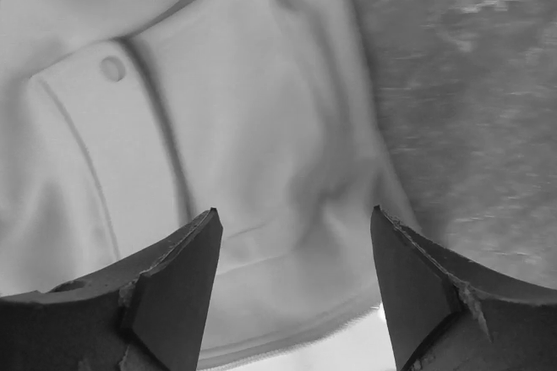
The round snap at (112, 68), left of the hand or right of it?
left
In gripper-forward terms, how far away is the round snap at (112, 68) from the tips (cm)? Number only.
11.7
